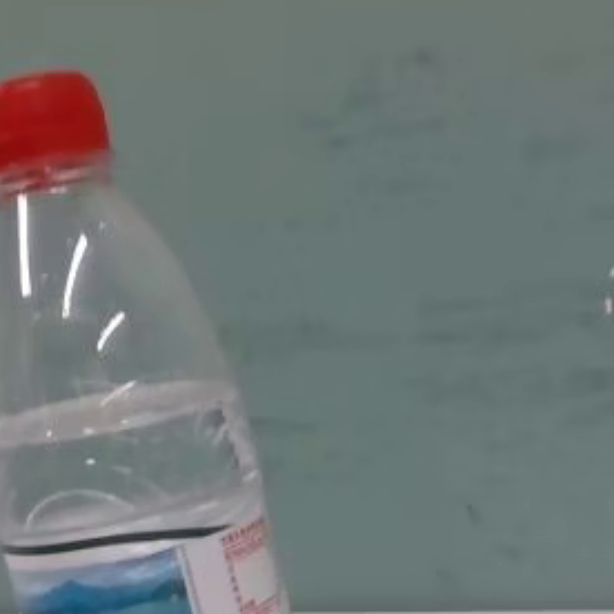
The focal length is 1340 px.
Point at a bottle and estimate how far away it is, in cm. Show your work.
Pixel: (119, 470)
Endpoints: (11, 574), (263, 511)
Apparent span = √((263 - 11)² + (574 - 511)²) = 260 px
Actual span ≈ 5.9 cm
Distance from the camera = focal length · actual span / apparent span = 1340 · 5.9 / 260 = 30.4 cm
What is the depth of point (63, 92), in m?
0.299
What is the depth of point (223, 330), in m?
0.646
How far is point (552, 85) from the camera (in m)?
0.528
